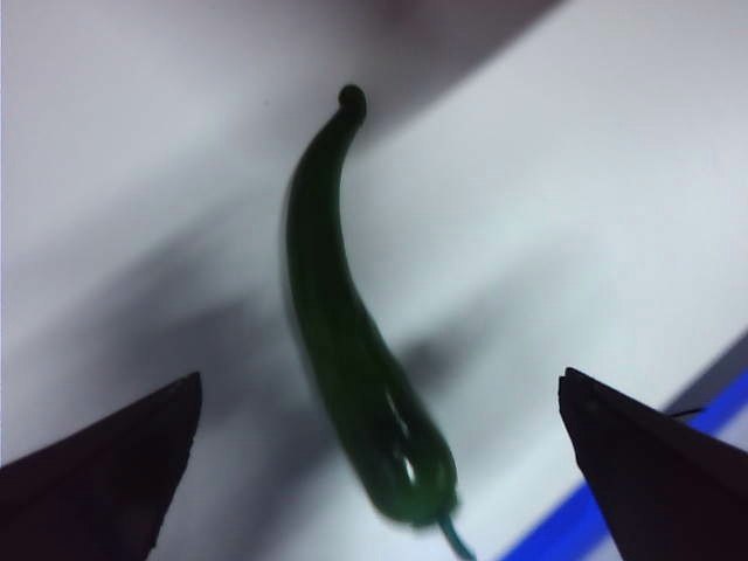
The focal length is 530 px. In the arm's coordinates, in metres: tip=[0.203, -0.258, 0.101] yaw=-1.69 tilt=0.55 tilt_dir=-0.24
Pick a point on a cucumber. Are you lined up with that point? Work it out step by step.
Cucumber: pixel (352, 339)
Spot straight below the gripper: (373, 387)
Offset right in the image: about -0.007 m
Offset up in the image: about 0.015 m
Image right, in the arm's axes = (cos(yaw), sin(yaw)) = (cos(-1.69), sin(-1.69)) = (-0.119, -0.993)
Image up, in the arm's axes = (-sin(yaw), cos(yaw)) = (0.993, -0.119)
Move = offset right * image right + offset up * image up = -0.007 * (-0.119, -0.993) + 0.015 * (0.993, -0.119) = (0.016, 0.005) m
Target = tip + move = (0.203, -0.258) + (0.016, 0.005) = (0.219, -0.253) m
Length of the move = sqrt(0.016^2 + 0.005^2) = 0.017 m
Lined up (within 0.02 m)? 0.017 < 0.02, so yes
